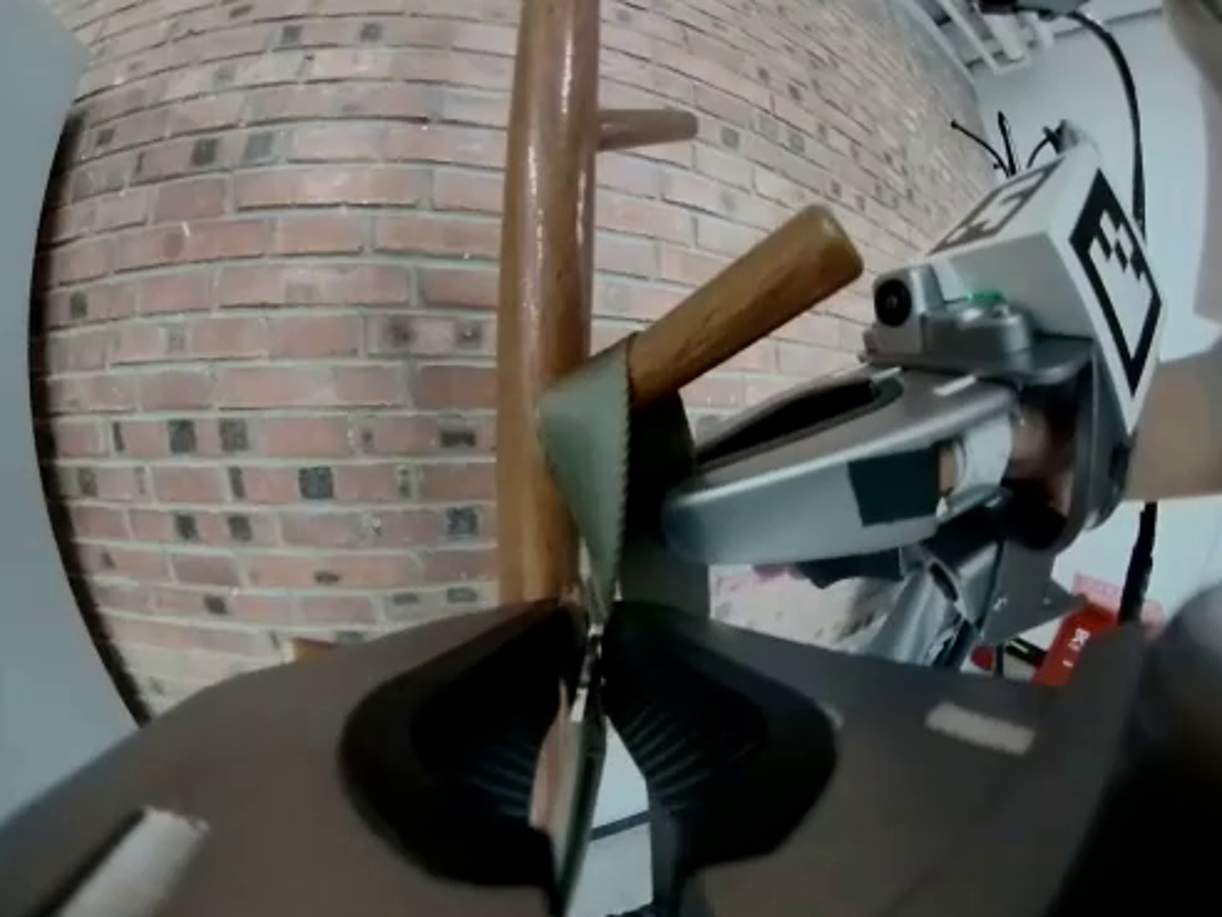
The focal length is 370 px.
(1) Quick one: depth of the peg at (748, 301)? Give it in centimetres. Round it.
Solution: Around 7cm
